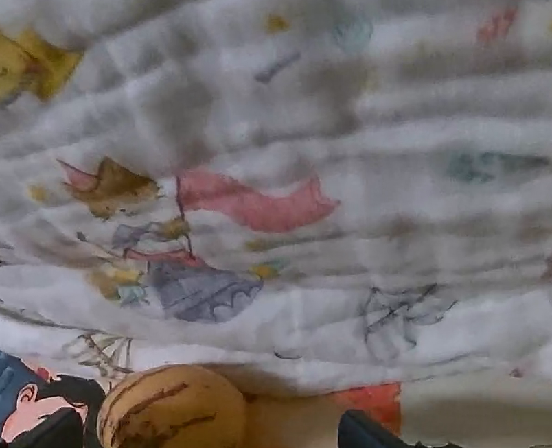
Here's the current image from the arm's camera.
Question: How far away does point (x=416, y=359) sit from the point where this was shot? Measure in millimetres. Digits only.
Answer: 179

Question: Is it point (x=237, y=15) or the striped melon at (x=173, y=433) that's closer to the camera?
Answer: point (x=237, y=15)

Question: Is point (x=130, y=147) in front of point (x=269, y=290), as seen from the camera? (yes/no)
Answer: Yes

